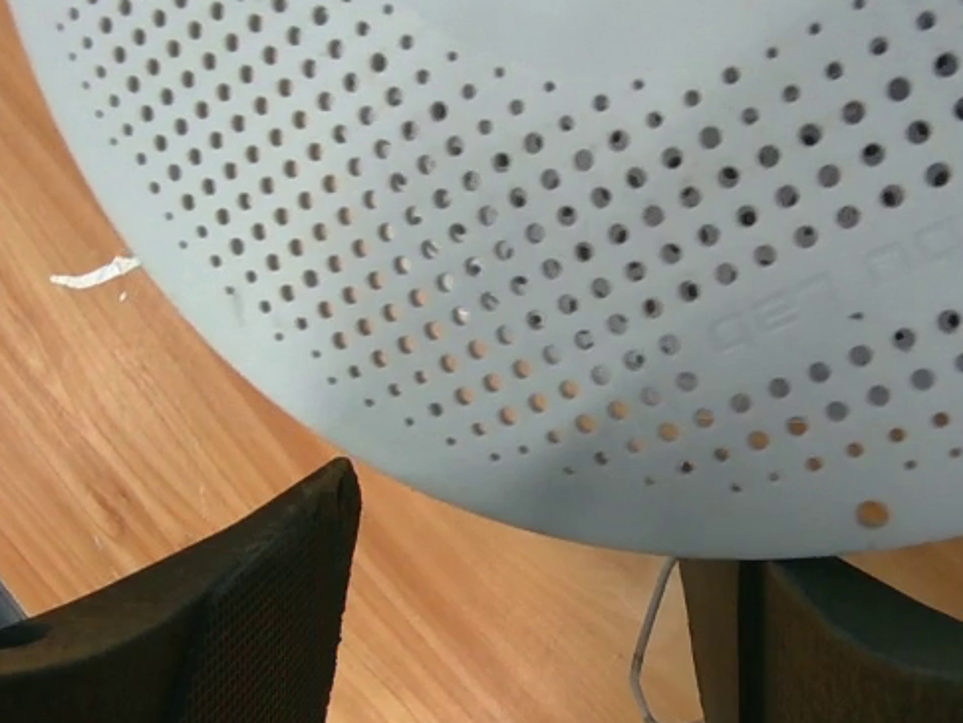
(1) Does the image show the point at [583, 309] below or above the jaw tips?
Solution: Above
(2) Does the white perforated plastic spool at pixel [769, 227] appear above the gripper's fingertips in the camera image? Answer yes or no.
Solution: Yes
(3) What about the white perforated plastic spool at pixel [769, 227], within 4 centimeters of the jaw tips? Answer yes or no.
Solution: No
